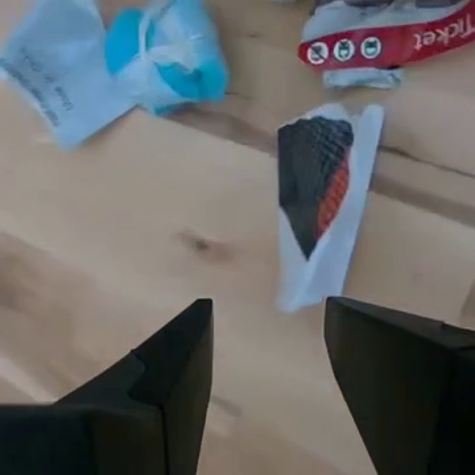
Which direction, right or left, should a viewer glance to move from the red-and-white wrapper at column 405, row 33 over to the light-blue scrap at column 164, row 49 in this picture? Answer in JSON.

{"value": "left"}

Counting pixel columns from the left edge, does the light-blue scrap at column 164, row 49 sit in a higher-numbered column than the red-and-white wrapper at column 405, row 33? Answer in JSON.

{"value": "no"}

